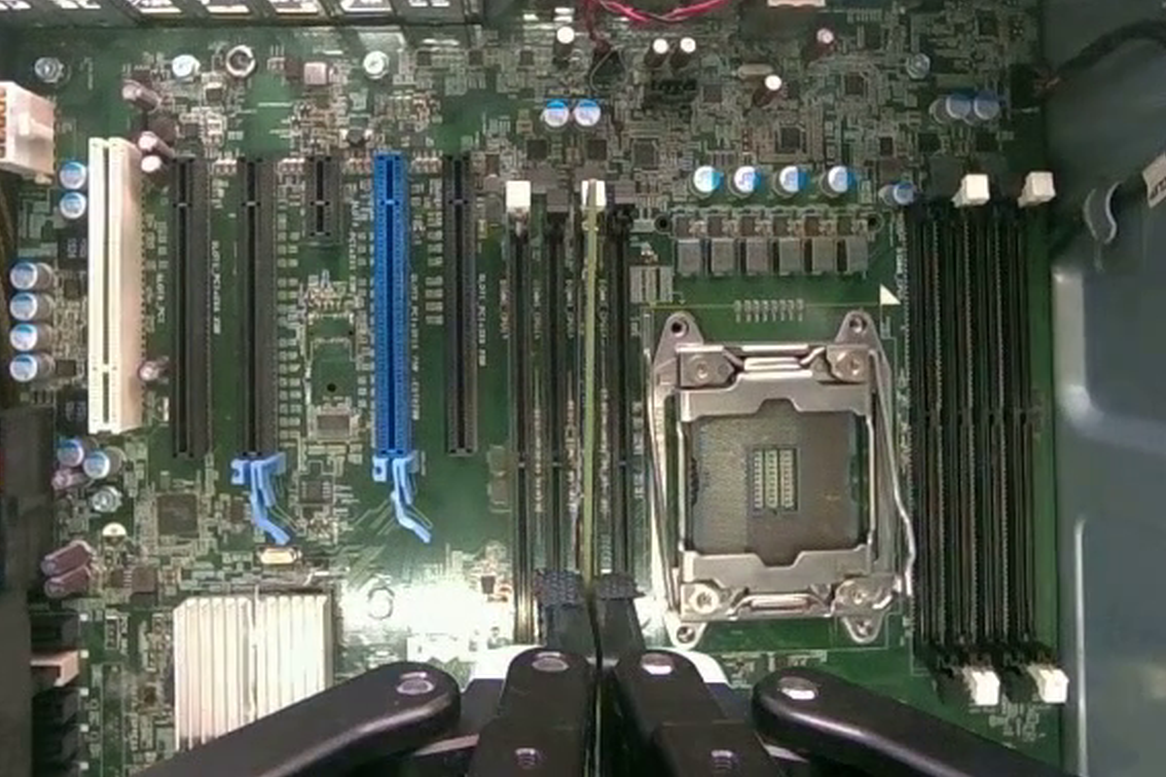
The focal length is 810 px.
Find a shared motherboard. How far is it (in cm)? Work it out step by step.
Pixel: (420, 319)
Edge pixels: (26, 392), (1048, 364)
Span in pixels = sqrt((1048 - 26)^2 + (392 - 364)^2) = 1022 px
Actual span ≈ 31.7 cm
Depth = focal length * actual span / span in pixels = 810 * 31.7 / 1022 = 25.1 cm
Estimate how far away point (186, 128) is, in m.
0.248
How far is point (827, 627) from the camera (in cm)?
25.0
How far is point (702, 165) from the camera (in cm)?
25.4
